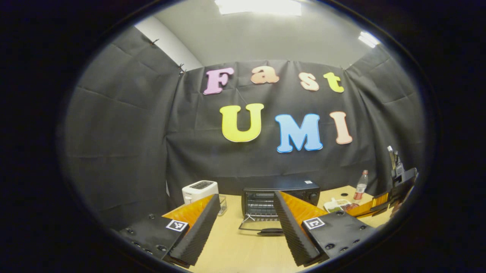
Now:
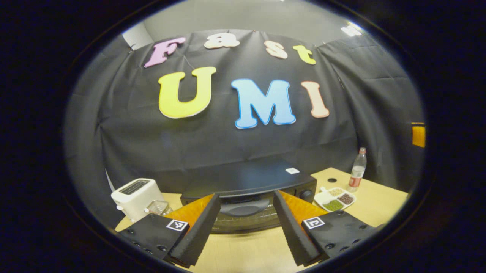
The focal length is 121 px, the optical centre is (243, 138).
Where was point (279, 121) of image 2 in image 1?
[309, 147]
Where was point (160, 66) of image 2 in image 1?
[218, 96]
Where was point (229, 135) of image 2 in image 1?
[272, 157]
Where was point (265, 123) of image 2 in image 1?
[299, 149]
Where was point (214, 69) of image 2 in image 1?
[262, 106]
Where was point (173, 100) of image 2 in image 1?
[233, 128]
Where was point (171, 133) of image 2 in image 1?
[229, 152]
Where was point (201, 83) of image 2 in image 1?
[253, 118]
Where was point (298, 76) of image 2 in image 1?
[327, 107]
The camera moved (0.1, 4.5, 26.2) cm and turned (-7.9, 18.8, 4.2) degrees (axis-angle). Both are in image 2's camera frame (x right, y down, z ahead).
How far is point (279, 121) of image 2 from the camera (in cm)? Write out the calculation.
Match in image 1: (309, 147)
Lens distortion: too large to triangulate
Estimated depth ≈ 69.9 cm
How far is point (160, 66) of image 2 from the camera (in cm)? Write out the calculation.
Match in image 1: (218, 96)
Lens distortion: too large to triangulate
Estimated depth ≈ 55.6 cm
